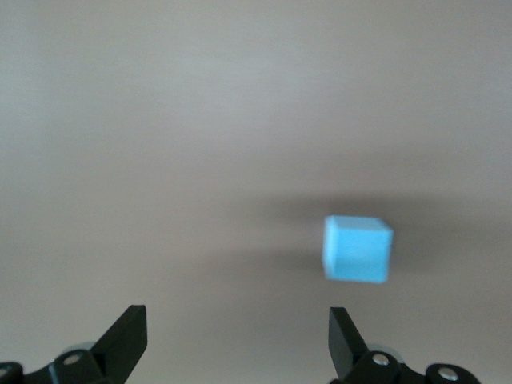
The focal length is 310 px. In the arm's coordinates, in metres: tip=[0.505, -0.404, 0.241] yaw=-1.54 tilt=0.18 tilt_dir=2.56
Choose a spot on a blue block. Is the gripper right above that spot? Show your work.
Blue block: pixel (356, 242)
Where the gripper would land: (269, 200)
Gap right in the image ≈ 0.093 m
Gap up in the image ≈ -0.022 m
Image right, in the arm's axes = (cos(yaw), sin(yaw)) = (cos(-1.54), sin(-1.54)) = (0.031, -1.000)
Image up, in the arm's axes = (-sin(yaw), cos(yaw)) = (1.000, 0.031)
Move = gap right × image right + gap up × image up = 0.093 × (0.031, -1.000) + (-0.022) × (1.000, 0.031) = (-0.019, -0.094) m
New position = tip + move = (0.505, -0.404) + (-0.019, -0.094) = (0.486, -0.498) m
Distance to move = √((-0.019)² + (-0.094)²) = 0.096 m
Lined up (within 0.02 m)? 0.096 ≥ 0.02, so no
